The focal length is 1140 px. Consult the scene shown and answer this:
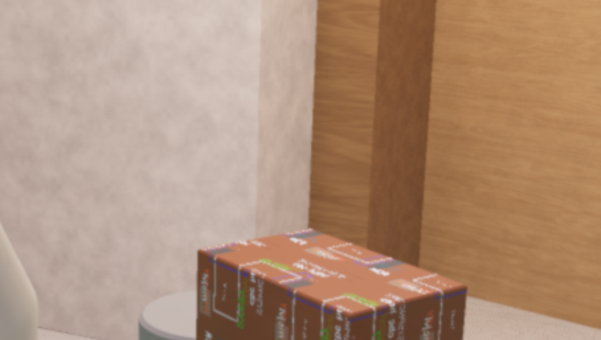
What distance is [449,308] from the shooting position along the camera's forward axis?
431mm

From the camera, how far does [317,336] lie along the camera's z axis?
414mm

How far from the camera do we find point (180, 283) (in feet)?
8.648

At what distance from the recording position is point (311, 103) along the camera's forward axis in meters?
2.753

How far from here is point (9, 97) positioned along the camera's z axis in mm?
2725
